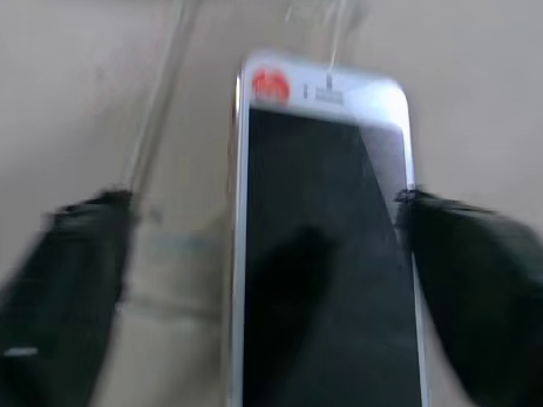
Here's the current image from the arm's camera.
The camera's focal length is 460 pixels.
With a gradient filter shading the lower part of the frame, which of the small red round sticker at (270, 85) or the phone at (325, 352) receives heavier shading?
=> the phone
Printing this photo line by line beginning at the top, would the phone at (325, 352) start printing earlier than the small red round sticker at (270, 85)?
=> no
